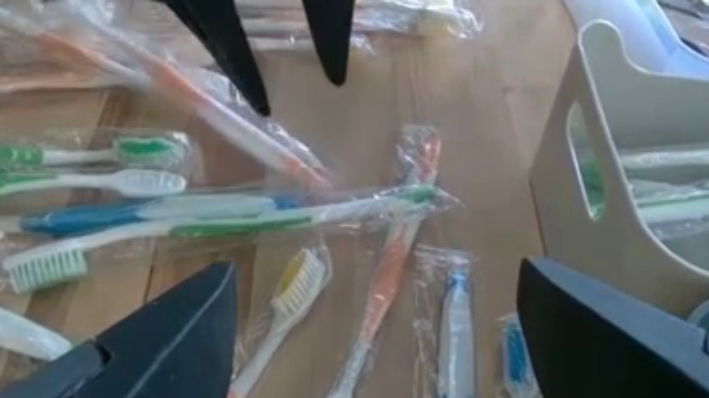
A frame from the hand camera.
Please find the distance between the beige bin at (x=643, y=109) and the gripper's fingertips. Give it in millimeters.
Estimated at 246 mm.

